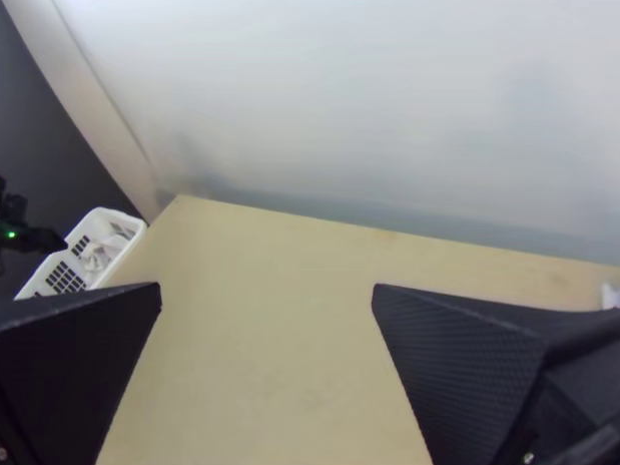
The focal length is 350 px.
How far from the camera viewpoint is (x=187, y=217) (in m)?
0.804

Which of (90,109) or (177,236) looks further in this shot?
(90,109)

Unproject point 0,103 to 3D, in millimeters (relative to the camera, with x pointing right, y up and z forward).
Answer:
(-1381, 559, 992)

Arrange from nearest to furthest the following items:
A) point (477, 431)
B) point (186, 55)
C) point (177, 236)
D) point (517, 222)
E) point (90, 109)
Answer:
point (477, 431), point (517, 222), point (186, 55), point (177, 236), point (90, 109)

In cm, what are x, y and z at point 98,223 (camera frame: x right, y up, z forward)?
(-73.0, 1.8, 103.6)

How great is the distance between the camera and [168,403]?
46.9 cm

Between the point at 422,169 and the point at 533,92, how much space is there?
262 millimetres

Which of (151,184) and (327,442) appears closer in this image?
(327,442)

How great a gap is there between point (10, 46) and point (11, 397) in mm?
1802

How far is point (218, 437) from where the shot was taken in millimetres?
413

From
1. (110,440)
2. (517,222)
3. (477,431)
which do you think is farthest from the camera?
(517,222)

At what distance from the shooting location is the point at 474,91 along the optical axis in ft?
1.459

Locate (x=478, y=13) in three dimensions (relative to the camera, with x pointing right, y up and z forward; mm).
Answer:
(235, 280, 349)

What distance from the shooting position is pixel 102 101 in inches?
40.15

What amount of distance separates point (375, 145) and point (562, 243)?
42.8 cm

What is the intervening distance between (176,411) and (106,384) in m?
0.485

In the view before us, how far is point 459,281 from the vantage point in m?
0.475

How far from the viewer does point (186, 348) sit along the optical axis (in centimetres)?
54.0

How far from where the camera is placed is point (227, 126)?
31.13 inches

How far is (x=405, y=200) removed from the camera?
69.2 cm

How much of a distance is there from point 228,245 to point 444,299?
0.643 metres

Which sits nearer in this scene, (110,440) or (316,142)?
(110,440)

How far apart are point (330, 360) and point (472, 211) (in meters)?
0.390
